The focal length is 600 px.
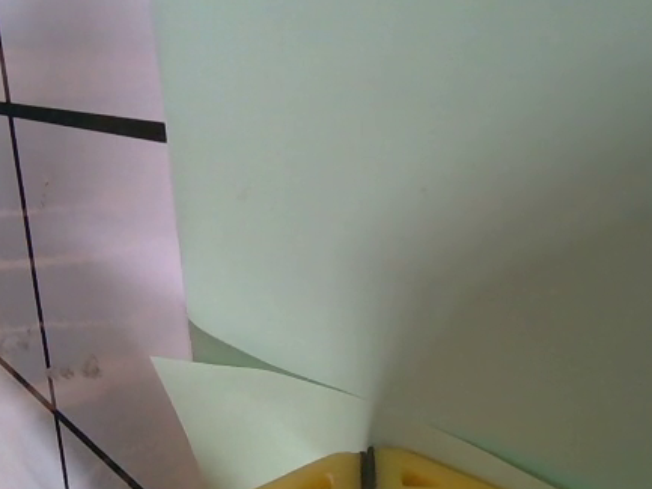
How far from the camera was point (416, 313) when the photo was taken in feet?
0.270

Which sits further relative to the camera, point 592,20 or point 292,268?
point 292,268

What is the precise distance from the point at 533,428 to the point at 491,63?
0.044 metres

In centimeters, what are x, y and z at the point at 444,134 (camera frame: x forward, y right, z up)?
(7.4, 1.5, 1.4)

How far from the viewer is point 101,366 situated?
16.8 centimetres

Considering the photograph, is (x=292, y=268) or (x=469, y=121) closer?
(x=469, y=121)

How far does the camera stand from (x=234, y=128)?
0.104 metres

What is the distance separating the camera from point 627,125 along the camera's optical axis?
5.8 centimetres

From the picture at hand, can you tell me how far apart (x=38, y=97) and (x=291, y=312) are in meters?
0.104

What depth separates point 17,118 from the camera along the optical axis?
0.573 ft

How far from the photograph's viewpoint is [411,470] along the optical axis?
0.080 meters

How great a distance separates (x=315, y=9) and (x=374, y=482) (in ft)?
0.214

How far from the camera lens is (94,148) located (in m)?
0.143

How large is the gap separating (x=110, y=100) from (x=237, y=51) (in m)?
0.047

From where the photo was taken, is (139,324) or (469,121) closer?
(469,121)

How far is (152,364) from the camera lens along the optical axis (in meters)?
0.145

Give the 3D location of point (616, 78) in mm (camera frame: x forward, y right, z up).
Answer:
(58, 29, 16)

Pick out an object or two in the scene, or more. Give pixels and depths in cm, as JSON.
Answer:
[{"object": "sheet", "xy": [478, 169], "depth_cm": 7.1}]
